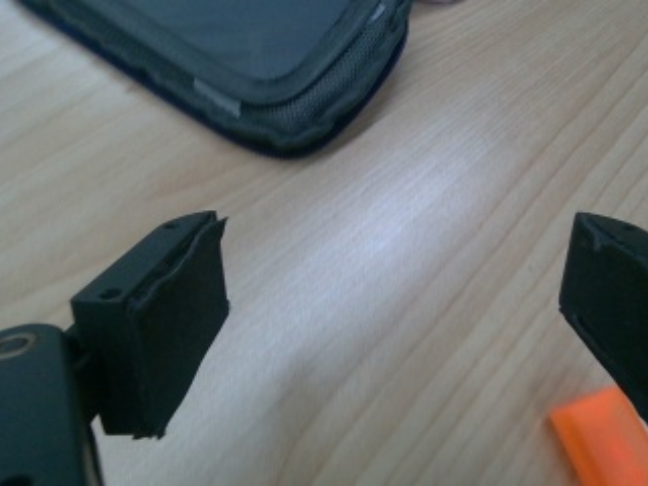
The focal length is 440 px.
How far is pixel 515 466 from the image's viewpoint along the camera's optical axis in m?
0.14

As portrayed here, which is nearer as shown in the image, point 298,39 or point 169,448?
point 169,448

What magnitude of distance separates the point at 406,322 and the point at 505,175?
79mm

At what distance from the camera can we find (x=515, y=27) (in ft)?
0.72

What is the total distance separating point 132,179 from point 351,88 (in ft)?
0.32

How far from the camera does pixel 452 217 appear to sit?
0.17 metres

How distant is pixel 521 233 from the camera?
169 millimetres

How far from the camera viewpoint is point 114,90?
209mm

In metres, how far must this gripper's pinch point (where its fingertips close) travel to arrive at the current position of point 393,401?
0.06

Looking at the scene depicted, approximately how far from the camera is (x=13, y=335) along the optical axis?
0.07 meters

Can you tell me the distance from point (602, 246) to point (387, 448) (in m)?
0.09

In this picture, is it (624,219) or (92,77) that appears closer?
(624,219)

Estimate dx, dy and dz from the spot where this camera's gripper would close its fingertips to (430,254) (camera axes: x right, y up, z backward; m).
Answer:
(0.021, -0.002, -0.058)

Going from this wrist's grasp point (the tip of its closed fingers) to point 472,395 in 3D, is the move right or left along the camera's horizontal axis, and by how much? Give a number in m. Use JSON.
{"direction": "right", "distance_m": 0.030}

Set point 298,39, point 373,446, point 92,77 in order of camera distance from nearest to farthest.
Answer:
point 373,446, point 298,39, point 92,77

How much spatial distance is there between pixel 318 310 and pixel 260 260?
0.03 m

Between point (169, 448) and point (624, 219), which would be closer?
point (169, 448)

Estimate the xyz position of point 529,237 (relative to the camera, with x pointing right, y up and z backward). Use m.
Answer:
(0.082, 0.002, -0.168)

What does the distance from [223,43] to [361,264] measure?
116 millimetres

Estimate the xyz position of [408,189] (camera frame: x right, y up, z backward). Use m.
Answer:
(0.035, 0.022, -0.180)

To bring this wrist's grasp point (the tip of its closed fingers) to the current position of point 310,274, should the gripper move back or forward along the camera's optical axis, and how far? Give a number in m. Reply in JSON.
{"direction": "forward", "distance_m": 0.057}

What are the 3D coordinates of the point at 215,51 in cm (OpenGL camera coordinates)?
(-4.7, 8.4, -19.7)

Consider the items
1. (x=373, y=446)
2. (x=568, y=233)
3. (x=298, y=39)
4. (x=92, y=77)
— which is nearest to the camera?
(x=373, y=446)

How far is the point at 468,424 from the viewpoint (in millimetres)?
142

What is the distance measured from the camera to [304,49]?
0.19m

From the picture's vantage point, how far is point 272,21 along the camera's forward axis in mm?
199

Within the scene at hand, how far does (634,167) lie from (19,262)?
0.25 metres
